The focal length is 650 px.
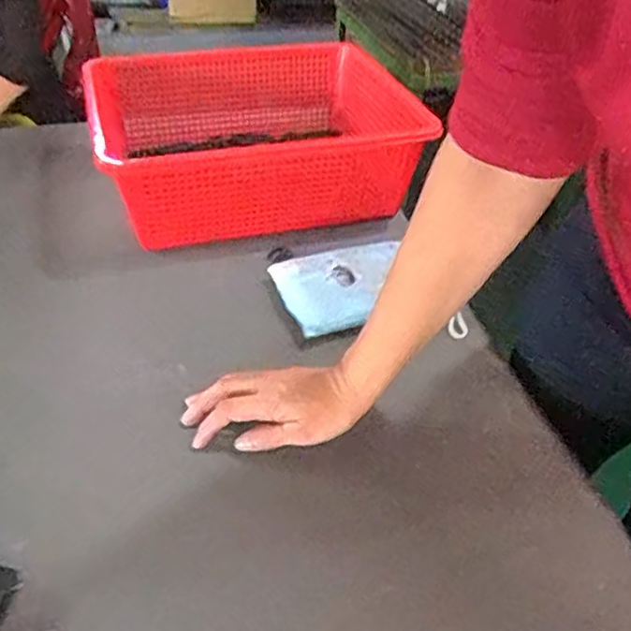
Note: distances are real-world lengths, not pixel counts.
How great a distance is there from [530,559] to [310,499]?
16.5cm

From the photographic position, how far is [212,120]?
38.17 inches

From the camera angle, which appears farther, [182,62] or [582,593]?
[182,62]

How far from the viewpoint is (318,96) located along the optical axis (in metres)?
1.01

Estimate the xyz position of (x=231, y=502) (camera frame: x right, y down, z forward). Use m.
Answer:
(-0.064, 0.143, 0.494)

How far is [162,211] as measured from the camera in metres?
0.72

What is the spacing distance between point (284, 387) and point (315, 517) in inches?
4.12

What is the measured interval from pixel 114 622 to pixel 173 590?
41 mm

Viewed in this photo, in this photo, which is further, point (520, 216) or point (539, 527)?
point (539, 527)

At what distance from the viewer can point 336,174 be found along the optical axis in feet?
2.48

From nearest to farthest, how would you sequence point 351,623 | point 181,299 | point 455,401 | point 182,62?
1. point 351,623
2. point 455,401
3. point 181,299
4. point 182,62

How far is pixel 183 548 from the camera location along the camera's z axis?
18.38 inches

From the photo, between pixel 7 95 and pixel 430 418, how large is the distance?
862 mm

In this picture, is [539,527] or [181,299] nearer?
[539,527]

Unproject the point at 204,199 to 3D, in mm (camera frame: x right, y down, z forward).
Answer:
(-123, -128, 718)

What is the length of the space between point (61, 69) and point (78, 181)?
2.028ft

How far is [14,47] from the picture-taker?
3.660 feet

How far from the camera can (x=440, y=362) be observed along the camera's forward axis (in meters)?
0.61

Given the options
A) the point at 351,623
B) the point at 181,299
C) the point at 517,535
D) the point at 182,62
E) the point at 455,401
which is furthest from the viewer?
the point at 182,62

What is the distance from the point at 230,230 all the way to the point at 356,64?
1.187 ft

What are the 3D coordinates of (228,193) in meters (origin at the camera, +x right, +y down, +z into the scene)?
(-0.096, -0.135, 0.717)

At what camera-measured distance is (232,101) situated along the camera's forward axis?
0.98m

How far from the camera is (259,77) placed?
0.99 meters
